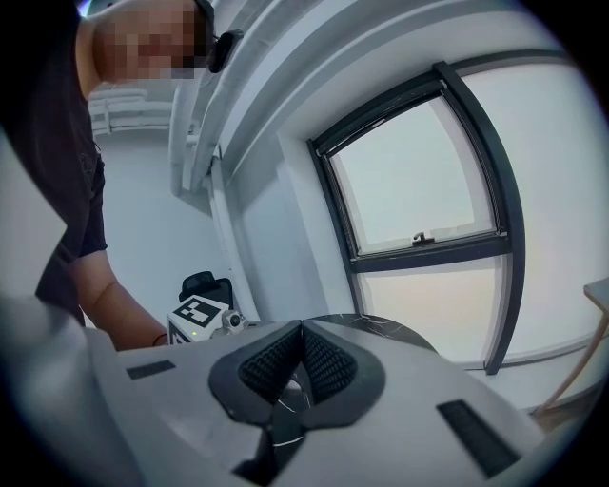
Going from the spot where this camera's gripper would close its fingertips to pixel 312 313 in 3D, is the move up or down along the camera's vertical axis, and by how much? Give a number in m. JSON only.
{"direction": "down", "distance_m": 0.343}

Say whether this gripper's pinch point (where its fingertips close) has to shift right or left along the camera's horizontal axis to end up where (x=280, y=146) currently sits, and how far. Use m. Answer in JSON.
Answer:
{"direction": "left", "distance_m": 0.128}

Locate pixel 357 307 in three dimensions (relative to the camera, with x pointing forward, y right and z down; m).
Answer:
(0.879, 0.343, 0.397)

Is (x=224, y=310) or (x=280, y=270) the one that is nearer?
(x=224, y=310)

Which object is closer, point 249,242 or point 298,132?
point 298,132

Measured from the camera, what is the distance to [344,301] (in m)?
0.825

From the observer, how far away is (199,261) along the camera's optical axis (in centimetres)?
119.6

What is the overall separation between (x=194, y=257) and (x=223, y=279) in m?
0.385

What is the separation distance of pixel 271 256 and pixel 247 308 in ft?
1.509

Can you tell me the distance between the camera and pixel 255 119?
29.37 inches

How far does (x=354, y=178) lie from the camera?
80.5cm

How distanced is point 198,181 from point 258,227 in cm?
76.5

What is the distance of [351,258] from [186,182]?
5.499 feet

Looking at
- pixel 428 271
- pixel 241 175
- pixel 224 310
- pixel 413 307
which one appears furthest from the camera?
pixel 241 175

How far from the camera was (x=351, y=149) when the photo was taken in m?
0.752

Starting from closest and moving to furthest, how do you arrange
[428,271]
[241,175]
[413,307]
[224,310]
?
[224,310], [428,271], [413,307], [241,175]

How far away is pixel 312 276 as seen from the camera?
2.426ft

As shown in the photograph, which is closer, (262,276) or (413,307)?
(413,307)

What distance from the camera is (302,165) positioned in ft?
2.529

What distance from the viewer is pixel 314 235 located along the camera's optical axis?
28.93 inches

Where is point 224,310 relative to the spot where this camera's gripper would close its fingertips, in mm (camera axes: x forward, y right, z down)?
(84, -114, 42)

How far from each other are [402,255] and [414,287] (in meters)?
0.223

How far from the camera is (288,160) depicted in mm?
701

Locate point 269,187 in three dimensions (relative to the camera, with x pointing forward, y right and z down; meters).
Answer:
(0.845, -0.219, -0.370)

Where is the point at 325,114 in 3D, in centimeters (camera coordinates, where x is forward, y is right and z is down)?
(63.5, 11.7, -74.3)

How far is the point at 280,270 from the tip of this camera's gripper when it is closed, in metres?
0.868

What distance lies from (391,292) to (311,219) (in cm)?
66.0
